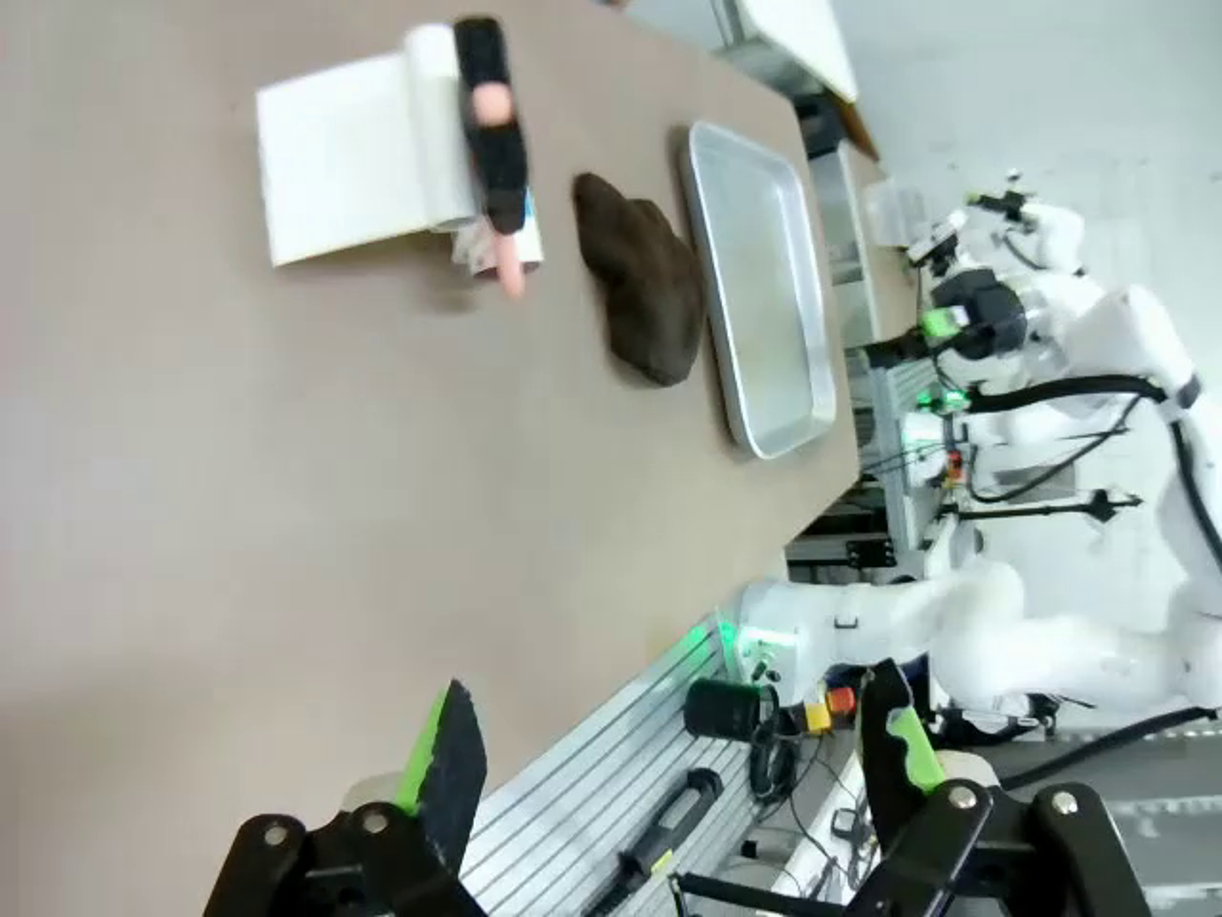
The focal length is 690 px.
Q: What is the maximum extent of the brown cloth? Give it in centimeters. A rough figure will do. Reply in plain English.
A: The real-world length of the brown cloth comes to approximately 16 centimeters.
Q: In this picture, how far from the camera is the brown cloth? Give it in centimeters. A rough figure will do. Reply in plain English.
A: The camera sees the brown cloth at a depth of 52 centimeters.
Q: Not the pixel distance, the real one: how far is the brown cloth at pixel (634, 253) from the tray at pixel (745, 191)? Give it in centimeters. A rough figure will do. Reply in plain English.
A: The direct distance between the brown cloth at pixel (634, 253) and the tray at pixel (745, 191) works out to 34 centimeters.
